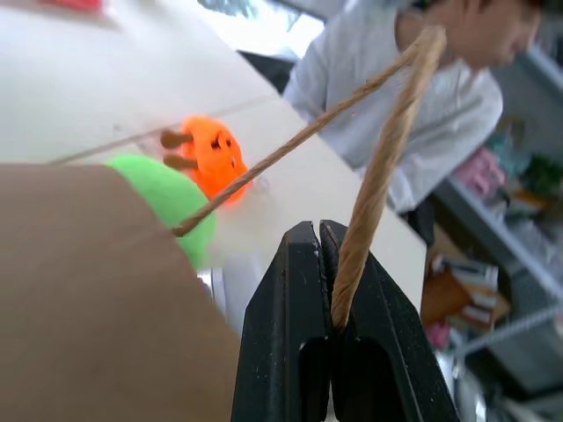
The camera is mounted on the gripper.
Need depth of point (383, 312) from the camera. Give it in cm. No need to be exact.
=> About 6 centimeters from the camera.
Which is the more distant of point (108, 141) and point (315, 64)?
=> That would be point (315, 64).
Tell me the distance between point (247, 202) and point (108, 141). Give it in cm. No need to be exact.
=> Just about 15 centimeters.
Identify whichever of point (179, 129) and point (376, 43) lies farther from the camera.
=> I think point (376, 43).
